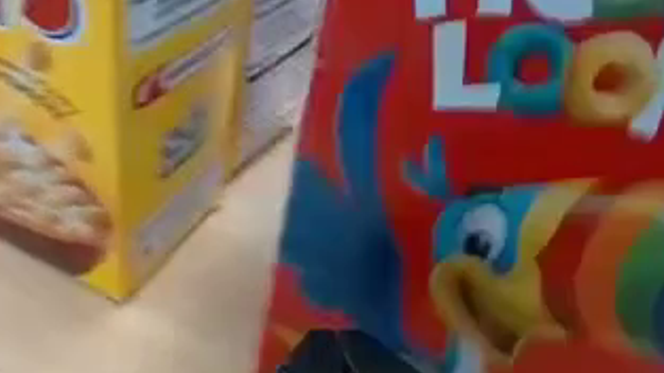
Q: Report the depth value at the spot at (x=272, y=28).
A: The z-distance from the camera to the spot at (x=272, y=28) is 17.5 centimeters.
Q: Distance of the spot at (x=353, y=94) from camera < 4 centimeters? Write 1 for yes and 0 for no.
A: 0
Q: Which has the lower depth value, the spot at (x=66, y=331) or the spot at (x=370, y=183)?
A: Between the spot at (x=370, y=183) and the spot at (x=66, y=331), the nearer to the camera turns out to be the spot at (x=370, y=183).
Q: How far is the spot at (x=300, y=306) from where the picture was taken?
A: The depth of the spot at (x=300, y=306) is 11.9 centimeters.
